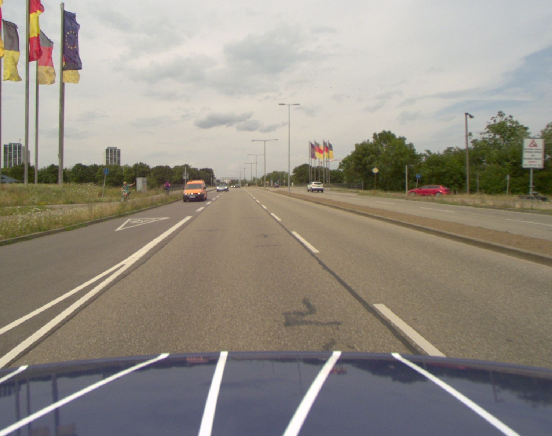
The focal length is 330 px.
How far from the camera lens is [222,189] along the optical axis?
55.9 m

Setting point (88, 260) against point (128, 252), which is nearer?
point (88, 260)

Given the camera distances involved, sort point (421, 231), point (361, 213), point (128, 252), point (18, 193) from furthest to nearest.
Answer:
point (18, 193) → point (361, 213) → point (421, 231) → point (128, 252)

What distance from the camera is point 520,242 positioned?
344 inches

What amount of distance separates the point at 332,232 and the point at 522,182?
41709mm

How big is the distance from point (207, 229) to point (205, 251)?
3849mm

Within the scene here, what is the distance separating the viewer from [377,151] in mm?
55928

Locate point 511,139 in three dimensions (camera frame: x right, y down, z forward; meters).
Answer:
(33.39, -11.77, 53.66)

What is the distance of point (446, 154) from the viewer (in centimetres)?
5752

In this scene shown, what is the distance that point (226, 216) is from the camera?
657 inches

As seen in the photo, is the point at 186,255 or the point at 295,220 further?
the point at 295,220

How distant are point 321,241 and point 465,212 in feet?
42.4

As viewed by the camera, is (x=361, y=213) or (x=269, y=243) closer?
(x=269, y=243)

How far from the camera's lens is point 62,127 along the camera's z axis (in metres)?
30.0

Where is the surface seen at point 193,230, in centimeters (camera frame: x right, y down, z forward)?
(-298, 44, 1148)

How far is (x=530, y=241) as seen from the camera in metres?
9.97

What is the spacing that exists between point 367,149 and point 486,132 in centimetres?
1784

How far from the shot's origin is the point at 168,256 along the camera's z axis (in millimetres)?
7532

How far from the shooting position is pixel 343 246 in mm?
8855

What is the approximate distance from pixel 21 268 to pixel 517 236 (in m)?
12.9

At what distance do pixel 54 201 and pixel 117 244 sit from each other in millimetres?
19727

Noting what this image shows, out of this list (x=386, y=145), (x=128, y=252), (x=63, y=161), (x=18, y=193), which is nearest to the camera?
(x=128, y=252)

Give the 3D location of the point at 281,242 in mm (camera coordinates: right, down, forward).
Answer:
(51, 661, 9422)
